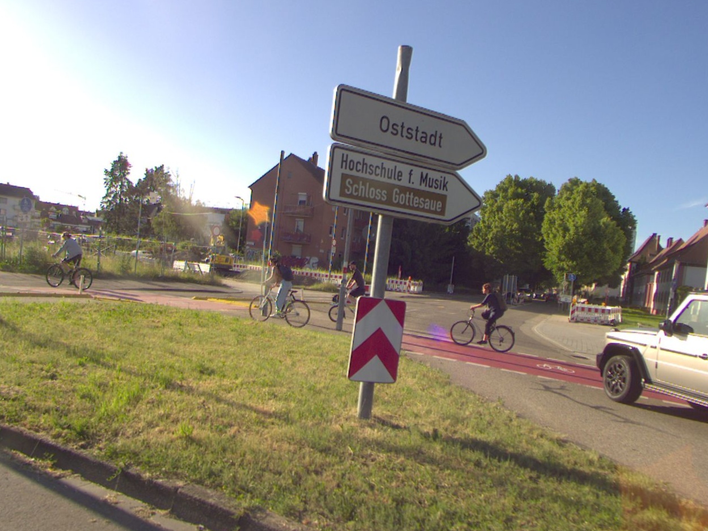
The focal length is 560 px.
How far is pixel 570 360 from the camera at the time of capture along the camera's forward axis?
15.3 metres

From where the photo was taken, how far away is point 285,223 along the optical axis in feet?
203

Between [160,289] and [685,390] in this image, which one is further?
[160,289]

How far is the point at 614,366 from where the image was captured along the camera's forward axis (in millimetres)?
9566

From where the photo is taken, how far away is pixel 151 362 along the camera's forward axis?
6.72 metres

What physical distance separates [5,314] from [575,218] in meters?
50.0

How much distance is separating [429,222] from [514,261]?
71542 millimetres

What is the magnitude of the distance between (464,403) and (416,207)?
2624 millimetres

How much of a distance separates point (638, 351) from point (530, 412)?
2.83 metres

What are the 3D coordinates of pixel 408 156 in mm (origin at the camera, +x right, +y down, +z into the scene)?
(496, -961, 5204)

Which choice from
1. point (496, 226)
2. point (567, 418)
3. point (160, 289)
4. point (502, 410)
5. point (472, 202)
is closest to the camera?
point (472, 202)

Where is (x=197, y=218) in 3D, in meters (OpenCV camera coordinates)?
(-22.04, -6.31, 77.56)

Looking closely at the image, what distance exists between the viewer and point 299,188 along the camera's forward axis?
61.5m

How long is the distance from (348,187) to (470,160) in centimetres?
141

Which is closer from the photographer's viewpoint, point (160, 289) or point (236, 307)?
point (236, 307)

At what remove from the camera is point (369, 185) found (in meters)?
4.99

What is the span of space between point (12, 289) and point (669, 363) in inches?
669

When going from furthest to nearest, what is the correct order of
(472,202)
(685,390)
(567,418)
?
(685,390) → (567,418) → (472,202)

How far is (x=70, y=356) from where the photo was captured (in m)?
6.43

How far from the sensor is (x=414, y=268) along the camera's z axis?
213ft

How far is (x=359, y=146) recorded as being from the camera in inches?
194

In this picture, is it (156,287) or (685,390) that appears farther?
(156,287)

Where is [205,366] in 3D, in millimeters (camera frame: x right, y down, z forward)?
(-1837, 1203, 6789)
